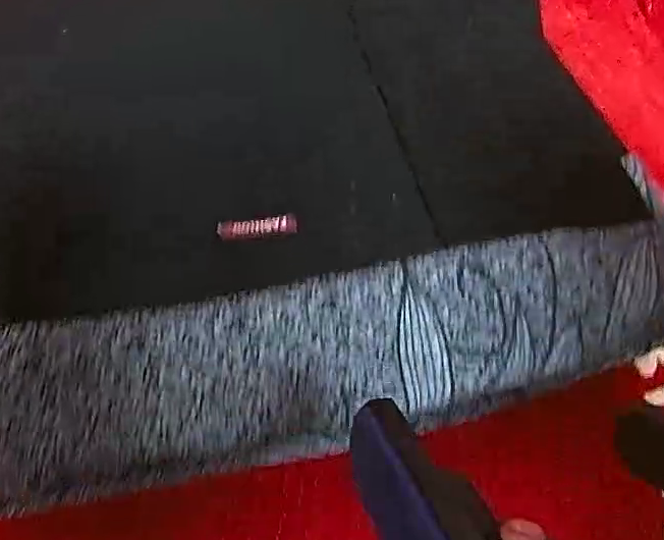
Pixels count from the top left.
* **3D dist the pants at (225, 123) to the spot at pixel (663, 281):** 6.1 in.
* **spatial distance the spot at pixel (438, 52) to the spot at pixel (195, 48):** 3.6 in.
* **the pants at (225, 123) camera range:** 7.6 in.
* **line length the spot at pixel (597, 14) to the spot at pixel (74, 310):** 18.0 in.
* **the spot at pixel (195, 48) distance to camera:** 8.1 in.
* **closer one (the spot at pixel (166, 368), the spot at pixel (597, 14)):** The spot at pixel (166, 368).
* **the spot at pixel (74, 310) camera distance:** 5.6 in.
